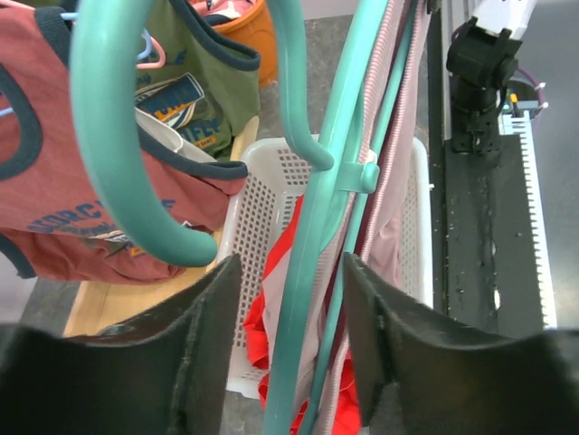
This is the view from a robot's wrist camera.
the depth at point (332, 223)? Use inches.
5.2 in.
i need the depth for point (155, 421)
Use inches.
2.6 in.
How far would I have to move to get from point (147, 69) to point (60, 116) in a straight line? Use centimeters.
23.7 cm.
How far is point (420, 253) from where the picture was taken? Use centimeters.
41.6 cm.
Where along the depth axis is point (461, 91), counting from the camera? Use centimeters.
55.2 cm.
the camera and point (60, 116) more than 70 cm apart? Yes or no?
No.
